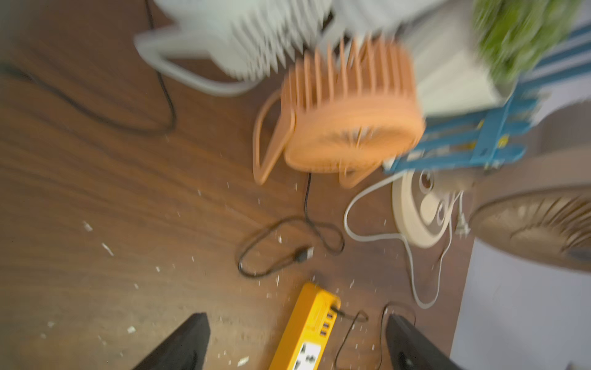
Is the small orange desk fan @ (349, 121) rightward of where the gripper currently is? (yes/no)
yes
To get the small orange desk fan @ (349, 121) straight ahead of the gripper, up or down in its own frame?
up
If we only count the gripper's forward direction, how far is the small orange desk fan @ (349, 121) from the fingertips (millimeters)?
93
